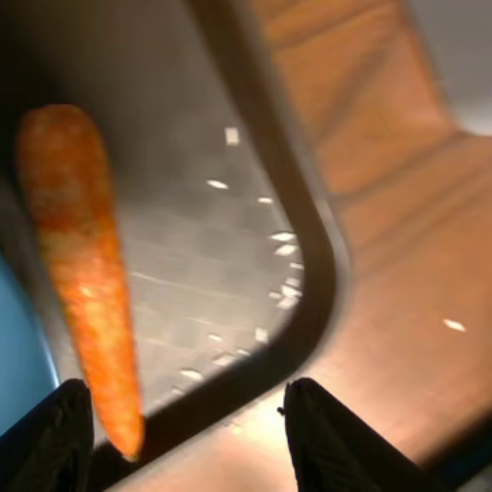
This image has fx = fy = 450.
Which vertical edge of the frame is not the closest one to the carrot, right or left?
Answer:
right
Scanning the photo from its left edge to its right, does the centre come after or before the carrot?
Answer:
after
